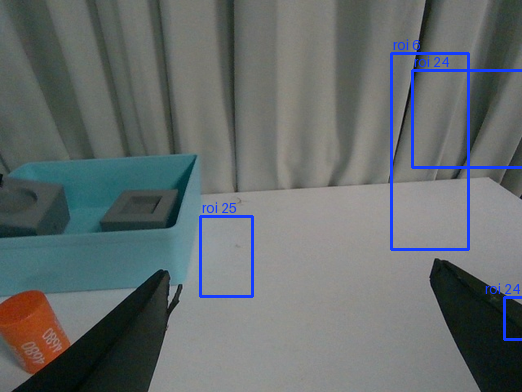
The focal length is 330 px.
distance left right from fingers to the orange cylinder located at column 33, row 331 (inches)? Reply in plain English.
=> Around 9.3 inches left.
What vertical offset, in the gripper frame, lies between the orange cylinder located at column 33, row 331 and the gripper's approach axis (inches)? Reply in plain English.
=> 8.1 inches down relative to the gripper axis.
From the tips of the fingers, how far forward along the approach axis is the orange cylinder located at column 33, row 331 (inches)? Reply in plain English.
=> 5.4 inches.
